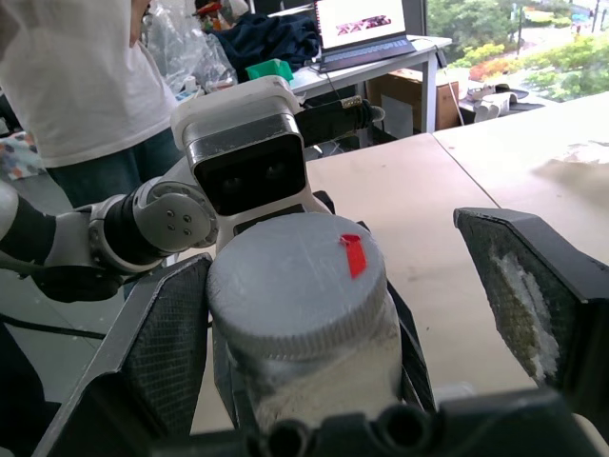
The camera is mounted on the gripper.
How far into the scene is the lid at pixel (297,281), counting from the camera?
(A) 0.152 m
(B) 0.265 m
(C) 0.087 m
C
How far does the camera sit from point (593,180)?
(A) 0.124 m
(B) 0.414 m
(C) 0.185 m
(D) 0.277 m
B
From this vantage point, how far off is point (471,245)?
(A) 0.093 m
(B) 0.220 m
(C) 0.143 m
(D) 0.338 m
A
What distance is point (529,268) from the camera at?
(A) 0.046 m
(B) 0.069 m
B
